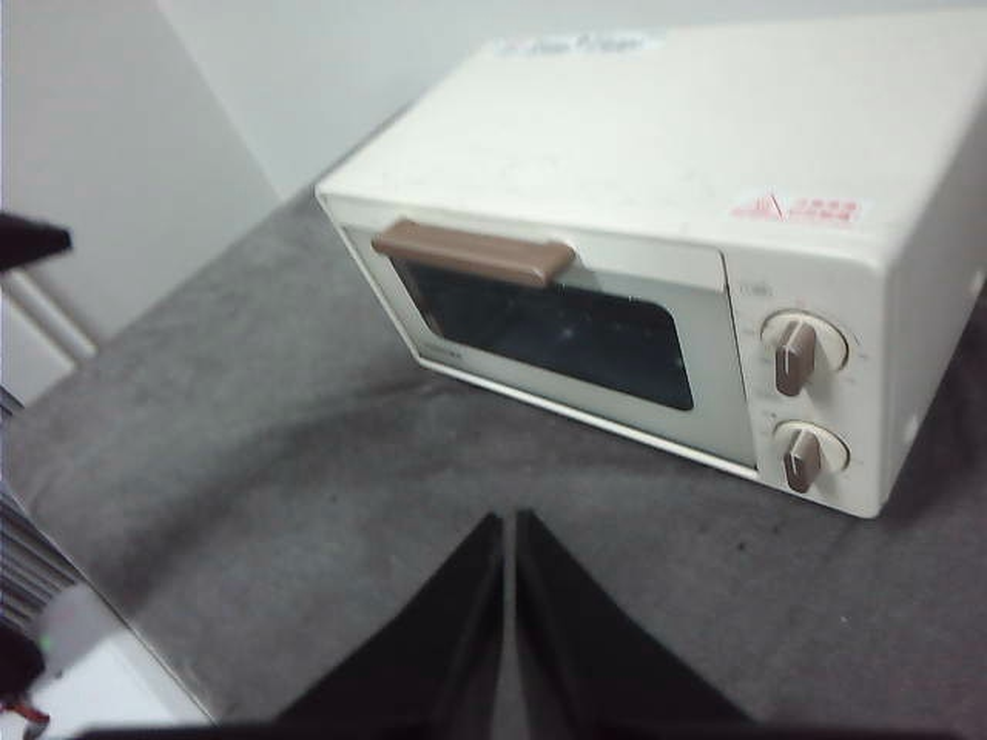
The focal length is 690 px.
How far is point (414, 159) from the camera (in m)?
0.447
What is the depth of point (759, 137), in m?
0.337
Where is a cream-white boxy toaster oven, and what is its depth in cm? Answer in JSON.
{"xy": [700, 242], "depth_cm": 30.0}
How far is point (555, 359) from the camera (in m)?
0.464
